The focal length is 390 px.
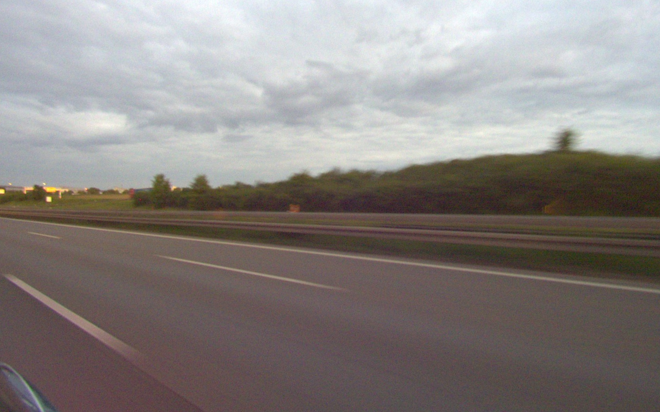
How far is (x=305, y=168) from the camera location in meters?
59.2

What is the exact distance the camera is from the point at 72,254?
12815mm

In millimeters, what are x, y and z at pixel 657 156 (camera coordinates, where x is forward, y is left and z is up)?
(37652, -32503, 4764)

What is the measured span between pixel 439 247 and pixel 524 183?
98.3 feet

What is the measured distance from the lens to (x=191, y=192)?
237 feet

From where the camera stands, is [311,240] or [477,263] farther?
[311,240]

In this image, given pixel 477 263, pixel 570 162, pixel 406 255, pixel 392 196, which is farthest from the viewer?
pixel 392 196

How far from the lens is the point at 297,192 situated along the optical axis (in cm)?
5701

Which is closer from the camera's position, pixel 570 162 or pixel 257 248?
pixel 257 248

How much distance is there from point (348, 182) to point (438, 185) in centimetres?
1641

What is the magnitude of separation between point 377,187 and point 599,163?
22963 mm

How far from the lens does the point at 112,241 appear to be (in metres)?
17.2

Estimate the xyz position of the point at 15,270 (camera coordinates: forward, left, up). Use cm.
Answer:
(958, 750, -149)

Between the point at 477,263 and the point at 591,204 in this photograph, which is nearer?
the point at 477,263

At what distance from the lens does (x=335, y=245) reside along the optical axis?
1352 centimetres

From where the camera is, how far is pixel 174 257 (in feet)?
38.1

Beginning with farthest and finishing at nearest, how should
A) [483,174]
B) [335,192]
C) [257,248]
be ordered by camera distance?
[335,192], [483,174], [257,248]

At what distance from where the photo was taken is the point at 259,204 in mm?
63482

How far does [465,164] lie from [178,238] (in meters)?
35.8

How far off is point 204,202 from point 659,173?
2482 inches

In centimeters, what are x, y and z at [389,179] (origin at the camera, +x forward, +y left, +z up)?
(5228, -805, 354)

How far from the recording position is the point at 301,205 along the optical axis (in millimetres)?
54991

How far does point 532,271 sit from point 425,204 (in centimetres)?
3914
